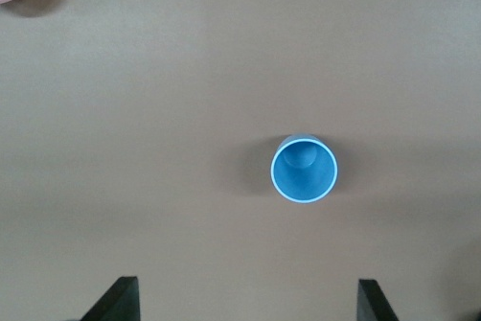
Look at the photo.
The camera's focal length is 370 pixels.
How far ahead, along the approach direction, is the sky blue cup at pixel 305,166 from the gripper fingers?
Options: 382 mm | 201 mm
382 mm

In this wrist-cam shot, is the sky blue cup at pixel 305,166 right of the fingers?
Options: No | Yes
Yes

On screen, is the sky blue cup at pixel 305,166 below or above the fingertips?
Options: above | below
above

